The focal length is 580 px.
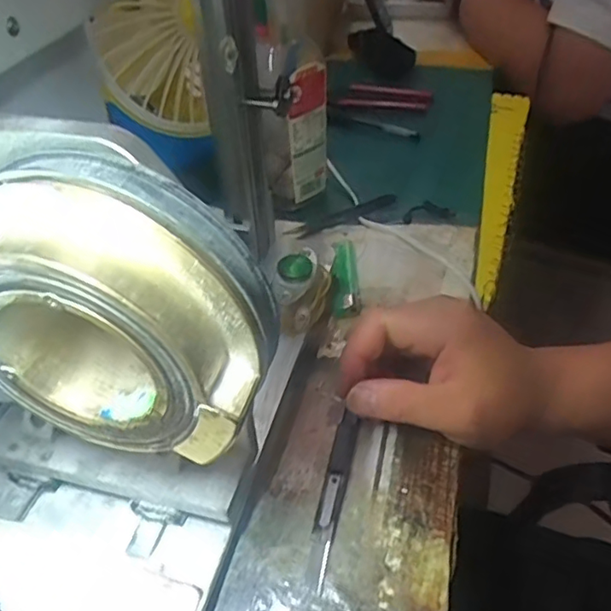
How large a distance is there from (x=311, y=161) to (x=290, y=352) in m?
0.19

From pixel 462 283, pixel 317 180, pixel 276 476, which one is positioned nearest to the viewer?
pixel 276 476

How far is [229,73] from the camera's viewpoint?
324 mm

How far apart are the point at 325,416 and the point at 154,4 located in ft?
1.11

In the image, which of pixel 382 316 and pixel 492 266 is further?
pixel 492 266

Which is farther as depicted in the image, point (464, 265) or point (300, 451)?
point (464, 265)

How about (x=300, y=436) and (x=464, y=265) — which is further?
(x=464, y=265)

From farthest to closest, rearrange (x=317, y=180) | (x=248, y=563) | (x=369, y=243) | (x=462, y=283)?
(x=317, y=180) → (x=369, y=243) → (x=462, y=283) → (x=248, y=563)

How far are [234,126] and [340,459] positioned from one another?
0.21m

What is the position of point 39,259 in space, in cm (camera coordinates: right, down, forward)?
(-7.6, -1.3, 16.5)

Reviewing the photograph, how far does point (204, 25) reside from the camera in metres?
0.31

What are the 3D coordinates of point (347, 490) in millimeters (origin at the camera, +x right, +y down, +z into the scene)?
(23, 102, 318)

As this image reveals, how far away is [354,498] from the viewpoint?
31.5cm

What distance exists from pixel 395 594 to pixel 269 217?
26.9cm

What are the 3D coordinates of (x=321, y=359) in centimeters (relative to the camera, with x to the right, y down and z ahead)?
(1.1, 3.7, 38.9)

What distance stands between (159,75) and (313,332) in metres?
0.25

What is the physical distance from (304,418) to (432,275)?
14.7cm

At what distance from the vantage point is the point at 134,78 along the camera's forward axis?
1.602 ft

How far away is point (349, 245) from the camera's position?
460 millimetres

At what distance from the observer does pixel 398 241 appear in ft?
1.50

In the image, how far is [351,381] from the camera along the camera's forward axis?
1.019 feet

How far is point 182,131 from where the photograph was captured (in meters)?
0.49

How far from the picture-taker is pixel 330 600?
27.4 cm
